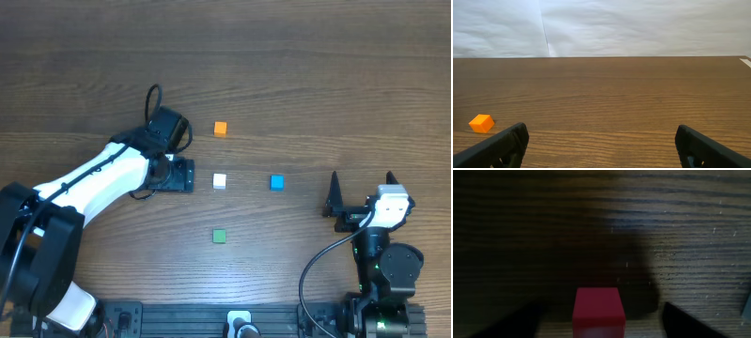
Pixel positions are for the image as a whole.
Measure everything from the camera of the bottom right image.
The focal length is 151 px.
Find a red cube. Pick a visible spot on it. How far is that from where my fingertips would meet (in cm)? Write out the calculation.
Where the fingertips would meet: pixel (599, 310), depth ≈ 9.6 cm
Red cube: pixel (598, 313), depth ≈ 7.4 cm
Forward = object depth - fingertip depth = 7.4 - 9.6 = -2.2 cm
Right of the fingertips ≈ 0.0 cm
Down from the fingertips ≈ -0.7 cm
Total distance = √(forward² + right² + down²) = √((-2.2)² + 0.0² + (-0.7)²) = 2.3 cm
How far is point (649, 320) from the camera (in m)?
0.11
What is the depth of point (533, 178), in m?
0.08
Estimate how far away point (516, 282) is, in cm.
9.5
